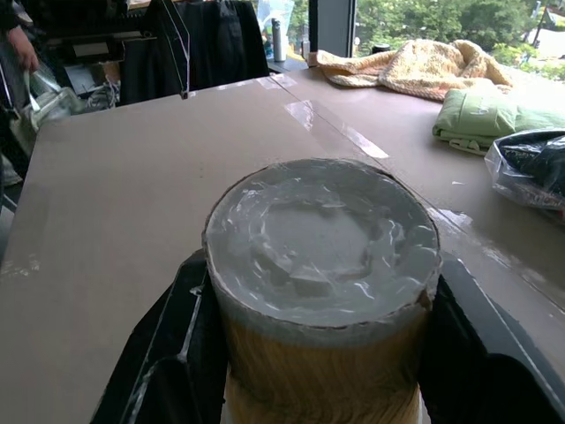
the spot at (368, 291) z-depth ... 6.3 cm
the spot at (106, 266) depth from viewpoint ... 30.8 cm
range the spot at (46, 272) to the spot at (295, 85) ... 46.2 cm
the spot at (46, 272) distance from viewpoint ... 30.8 cm
the spot at (27, 246) range from camera ... 33.5 cm
farthest of the spot at (295, 85) and the spot at (476, 250) ... the spot at (295, 85)
the spot at (476, 250) distance from the spot at (360, 253) ... 26.9 cm
depth of the spot at (360, 253) ... 7.0 cm
